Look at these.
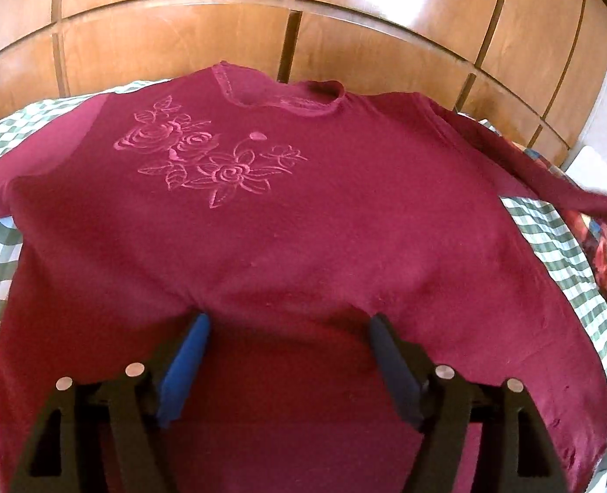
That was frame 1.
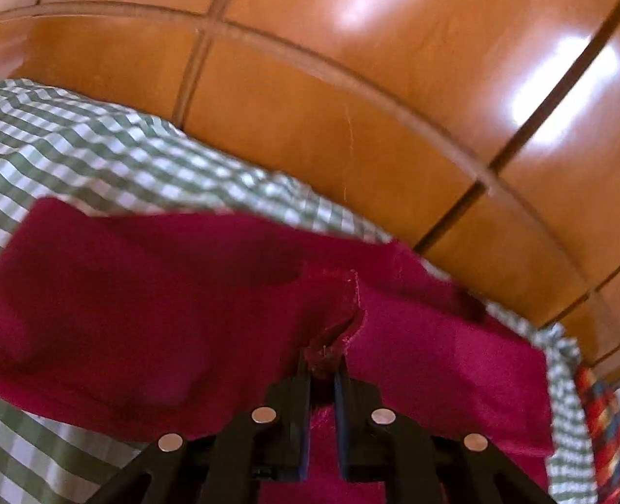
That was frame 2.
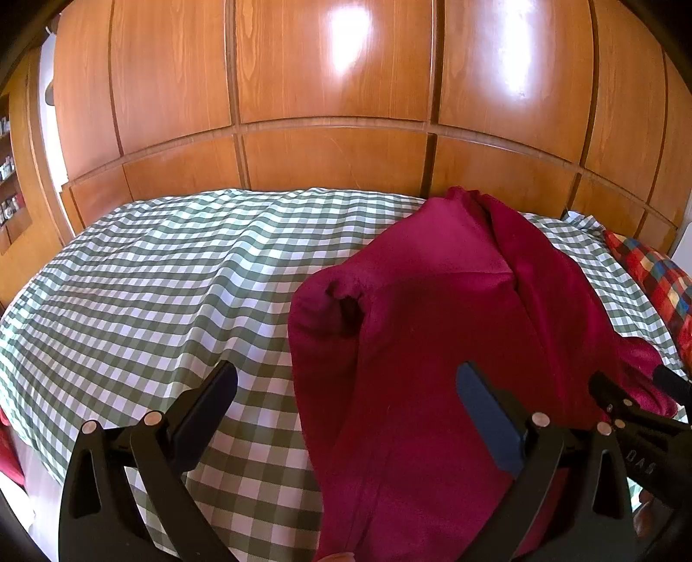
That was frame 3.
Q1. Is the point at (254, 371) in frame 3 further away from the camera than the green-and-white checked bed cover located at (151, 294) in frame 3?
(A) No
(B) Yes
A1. A

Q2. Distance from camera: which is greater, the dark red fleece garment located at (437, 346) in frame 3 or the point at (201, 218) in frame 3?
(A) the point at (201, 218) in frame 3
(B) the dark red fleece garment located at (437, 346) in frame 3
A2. A

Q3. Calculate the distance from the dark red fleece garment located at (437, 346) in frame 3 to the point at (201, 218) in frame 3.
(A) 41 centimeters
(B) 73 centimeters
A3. A

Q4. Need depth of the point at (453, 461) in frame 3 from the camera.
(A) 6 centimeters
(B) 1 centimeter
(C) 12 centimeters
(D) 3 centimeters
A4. C

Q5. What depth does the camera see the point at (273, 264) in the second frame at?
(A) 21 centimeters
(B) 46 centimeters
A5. A

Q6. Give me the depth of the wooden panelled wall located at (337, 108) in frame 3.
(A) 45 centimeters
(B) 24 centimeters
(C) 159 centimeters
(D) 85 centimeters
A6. A

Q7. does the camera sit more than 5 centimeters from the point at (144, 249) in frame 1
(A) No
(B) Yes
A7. B

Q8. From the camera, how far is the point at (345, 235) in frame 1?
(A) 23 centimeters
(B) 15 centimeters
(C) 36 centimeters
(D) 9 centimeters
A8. B

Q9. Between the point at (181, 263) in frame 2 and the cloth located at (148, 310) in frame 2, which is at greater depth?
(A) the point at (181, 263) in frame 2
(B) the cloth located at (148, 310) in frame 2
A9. A

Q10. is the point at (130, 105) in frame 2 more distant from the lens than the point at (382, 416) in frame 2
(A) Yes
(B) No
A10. A

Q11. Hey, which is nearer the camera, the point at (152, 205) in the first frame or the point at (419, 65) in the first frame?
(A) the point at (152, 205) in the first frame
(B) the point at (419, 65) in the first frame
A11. A

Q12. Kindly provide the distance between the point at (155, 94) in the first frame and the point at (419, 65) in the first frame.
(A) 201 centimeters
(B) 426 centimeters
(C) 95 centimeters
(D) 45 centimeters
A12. D

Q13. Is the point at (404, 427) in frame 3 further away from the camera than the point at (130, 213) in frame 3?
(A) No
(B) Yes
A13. A

